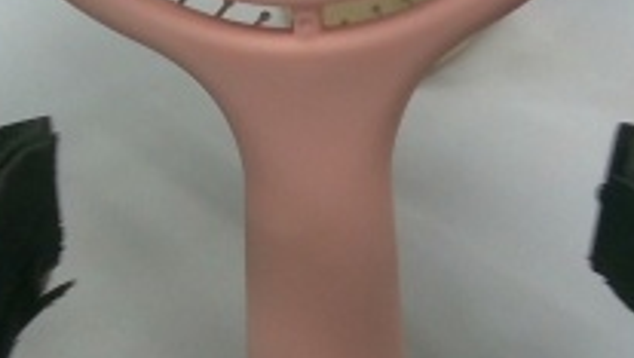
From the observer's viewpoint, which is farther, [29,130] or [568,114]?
[568,114]

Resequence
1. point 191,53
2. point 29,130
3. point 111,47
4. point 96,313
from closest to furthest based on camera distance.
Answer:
point 191,53
point 29,130
point 96,313
point 111,47

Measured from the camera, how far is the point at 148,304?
20.2cm

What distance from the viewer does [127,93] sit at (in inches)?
10.29

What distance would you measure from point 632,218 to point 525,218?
0.118m

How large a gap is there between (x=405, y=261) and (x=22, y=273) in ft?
0.453

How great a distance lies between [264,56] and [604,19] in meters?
0.261

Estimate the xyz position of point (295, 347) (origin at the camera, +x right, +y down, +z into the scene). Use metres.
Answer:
(-0.003, 0.021, 0.084)

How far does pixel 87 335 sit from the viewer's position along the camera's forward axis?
0.642ft

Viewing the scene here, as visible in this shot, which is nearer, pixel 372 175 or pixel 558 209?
pixel 372 175

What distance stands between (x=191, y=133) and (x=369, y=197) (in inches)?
7.08

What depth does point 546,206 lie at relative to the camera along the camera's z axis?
0.743 ft

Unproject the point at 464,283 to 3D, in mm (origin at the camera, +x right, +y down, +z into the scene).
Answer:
(43, 31, 208)

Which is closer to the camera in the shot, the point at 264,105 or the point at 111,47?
the point at 264,105

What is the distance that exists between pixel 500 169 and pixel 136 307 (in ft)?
0.426

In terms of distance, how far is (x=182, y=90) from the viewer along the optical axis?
26.2 centimetres

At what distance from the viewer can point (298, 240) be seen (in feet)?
0.256

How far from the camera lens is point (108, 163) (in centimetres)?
23.7

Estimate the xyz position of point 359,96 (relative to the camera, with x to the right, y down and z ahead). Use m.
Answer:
(0.004, -0.009, 0.069)

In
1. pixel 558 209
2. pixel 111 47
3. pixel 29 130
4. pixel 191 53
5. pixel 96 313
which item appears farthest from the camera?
pixel 111 47

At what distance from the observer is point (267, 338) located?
8.5 centimetres

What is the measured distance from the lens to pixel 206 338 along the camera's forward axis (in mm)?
196

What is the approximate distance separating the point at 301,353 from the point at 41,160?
4.8cm
